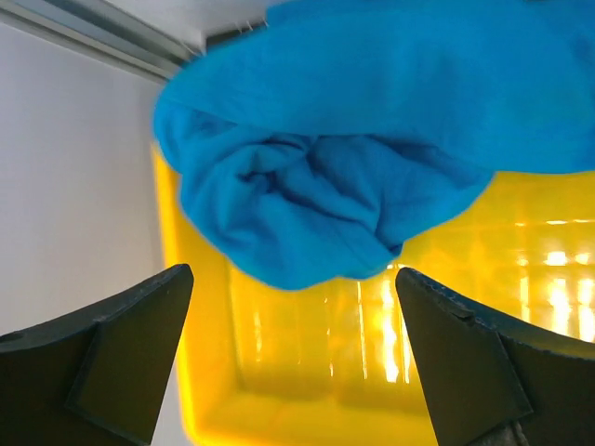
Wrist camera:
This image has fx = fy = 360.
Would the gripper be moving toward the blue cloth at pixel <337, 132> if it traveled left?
nope
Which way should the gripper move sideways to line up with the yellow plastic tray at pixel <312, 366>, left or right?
right
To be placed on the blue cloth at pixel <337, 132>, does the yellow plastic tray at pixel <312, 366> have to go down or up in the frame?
up
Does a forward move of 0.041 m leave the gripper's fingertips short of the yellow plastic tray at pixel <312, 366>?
nope
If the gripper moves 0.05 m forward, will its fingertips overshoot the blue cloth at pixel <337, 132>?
nope
